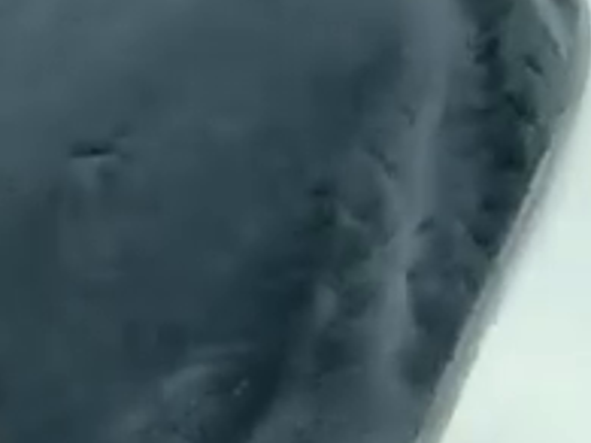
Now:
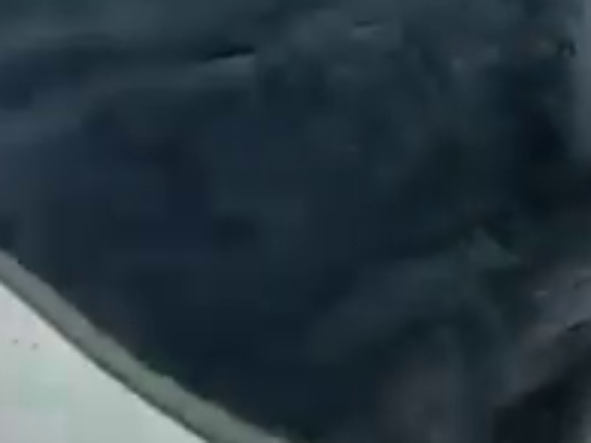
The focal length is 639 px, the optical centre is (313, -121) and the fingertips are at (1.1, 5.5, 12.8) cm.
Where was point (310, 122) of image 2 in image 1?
[154, 212]
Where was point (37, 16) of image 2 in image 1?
out of view
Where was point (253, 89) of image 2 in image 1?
[107, 187]
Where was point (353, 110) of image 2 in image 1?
[195, 205]
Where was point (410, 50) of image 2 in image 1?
[260, 142]
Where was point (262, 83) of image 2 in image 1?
[116, 181]
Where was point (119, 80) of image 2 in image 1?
[1, 166]
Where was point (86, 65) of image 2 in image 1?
out of view
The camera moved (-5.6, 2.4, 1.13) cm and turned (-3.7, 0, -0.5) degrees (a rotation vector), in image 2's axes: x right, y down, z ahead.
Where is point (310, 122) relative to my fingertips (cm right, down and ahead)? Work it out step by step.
Same point in image 1: (154, 212)
Lens distortion: too large to triangulate
Depth by eye ≈ 19.5 cm
Right of the camera ≈ -0.1 cm
Down from the camera ≈ 7.8 cm
Offset = (right, down, depth) − fingertips = (-0.1, 7.8, 19.5) − (1.1, 5.5, 12.8) = (-1.2, 2.3, 6.7) cm
Between the fingers? no
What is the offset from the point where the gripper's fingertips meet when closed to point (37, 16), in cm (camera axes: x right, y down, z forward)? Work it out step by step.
Same point in image 1: out of view, so can't triangulate
Depth by eye ≈ 23.4 cm
Right of the camera ≈ -11.0 cm
Down from the camera ≈ 5.5 cm
Offset = (right, down, depth) − fingertips = (-11.0, 5.5, 23.4) − (1.1, 5.5, 12.8) = (-12.1, 0.0, 10.6) cm
Between the fingers? no
